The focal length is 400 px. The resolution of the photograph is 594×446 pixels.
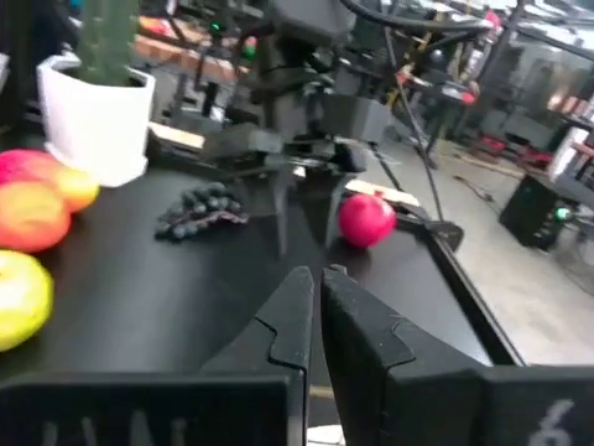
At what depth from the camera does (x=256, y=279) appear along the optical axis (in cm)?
47.0

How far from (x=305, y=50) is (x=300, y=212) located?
13.90 inches

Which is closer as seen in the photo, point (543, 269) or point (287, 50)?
point (287, 50)

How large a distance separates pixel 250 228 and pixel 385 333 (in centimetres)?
50.0

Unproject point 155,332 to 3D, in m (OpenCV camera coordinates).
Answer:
(-0.127, 0.098, 0.359)

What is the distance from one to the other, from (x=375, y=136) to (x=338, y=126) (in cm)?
3.1

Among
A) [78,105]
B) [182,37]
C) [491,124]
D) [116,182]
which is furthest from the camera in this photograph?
[491,124]

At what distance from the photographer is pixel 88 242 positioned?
1.418 feet

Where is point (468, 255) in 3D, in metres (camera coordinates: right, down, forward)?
(1.141, 0.218, 2.713)

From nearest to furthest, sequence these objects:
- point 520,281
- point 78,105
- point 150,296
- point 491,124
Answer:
point 150,296 → point 78,105 → point 520,281 → point 491,124

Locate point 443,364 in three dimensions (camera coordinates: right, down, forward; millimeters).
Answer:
(21, 21, 60)

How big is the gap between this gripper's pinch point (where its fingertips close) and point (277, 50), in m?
0.27

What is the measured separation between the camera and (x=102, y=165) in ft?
1.71

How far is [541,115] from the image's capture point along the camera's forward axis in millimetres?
4583

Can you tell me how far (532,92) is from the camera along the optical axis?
4.50m

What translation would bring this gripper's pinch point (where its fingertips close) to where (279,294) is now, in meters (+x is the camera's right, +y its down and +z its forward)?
(-0.012, -0.002, -0.021)

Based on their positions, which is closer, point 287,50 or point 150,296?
point 287,50

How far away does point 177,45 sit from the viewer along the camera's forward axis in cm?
150.7

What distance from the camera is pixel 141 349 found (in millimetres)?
339

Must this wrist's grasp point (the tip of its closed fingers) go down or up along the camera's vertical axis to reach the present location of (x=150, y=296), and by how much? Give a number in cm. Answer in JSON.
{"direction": "down", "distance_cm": 5.5}

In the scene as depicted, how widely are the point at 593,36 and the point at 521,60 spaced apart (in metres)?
0.67

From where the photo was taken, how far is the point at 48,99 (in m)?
0.48

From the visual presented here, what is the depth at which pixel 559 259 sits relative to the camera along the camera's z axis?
123.48 inches

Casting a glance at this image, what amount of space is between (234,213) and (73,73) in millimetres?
274

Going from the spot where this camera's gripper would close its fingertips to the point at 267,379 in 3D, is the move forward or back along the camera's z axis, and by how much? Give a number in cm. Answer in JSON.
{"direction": "back", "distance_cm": 7.5}

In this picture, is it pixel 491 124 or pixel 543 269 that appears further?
pixel 491 124

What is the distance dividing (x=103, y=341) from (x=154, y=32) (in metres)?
1.54
